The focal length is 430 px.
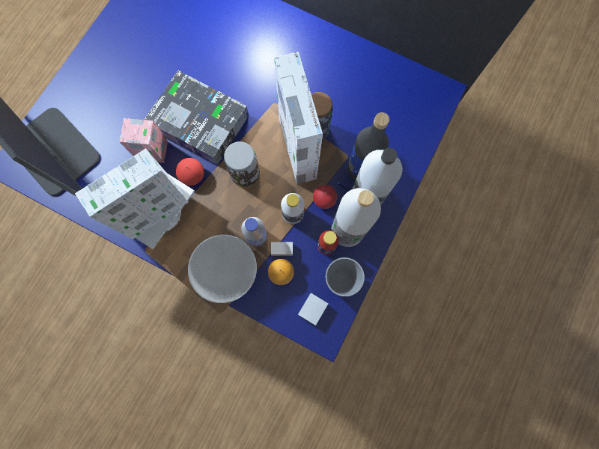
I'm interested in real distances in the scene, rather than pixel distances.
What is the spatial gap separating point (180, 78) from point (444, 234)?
137.0 centimetres

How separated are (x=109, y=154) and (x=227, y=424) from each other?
1231mm

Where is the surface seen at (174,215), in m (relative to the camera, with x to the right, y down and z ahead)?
(-0.304, -0.023, 1.053)

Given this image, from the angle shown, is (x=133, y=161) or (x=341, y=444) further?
(x=341, y=444)

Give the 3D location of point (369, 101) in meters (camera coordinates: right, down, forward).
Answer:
(0.200, -0.351, 1.240)

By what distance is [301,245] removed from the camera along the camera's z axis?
3.757ft

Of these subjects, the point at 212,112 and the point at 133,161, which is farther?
the point at 212,112

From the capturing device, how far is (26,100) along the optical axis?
7.055 ft

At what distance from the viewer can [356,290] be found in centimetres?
102.0

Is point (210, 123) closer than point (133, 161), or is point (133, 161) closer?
point (133, 161)

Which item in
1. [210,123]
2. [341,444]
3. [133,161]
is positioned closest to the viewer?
[133,161]

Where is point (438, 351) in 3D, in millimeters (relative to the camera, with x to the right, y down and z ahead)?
(607, 554, 1900)

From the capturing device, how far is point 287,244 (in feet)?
3.67

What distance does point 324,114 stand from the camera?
1.06 m

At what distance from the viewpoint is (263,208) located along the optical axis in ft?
3.82

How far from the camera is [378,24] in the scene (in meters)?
1.20

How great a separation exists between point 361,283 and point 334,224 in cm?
15.5

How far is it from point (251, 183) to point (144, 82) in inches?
17.37

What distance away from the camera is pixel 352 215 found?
0.90m

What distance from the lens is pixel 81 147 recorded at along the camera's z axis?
119.1cm

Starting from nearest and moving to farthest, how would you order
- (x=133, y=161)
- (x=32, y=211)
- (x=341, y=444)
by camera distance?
(x=133, y=161), (x=341, y=444), (x=32, y=211)

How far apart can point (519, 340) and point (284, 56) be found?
164.7 cm

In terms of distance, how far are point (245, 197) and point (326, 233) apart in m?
0.27
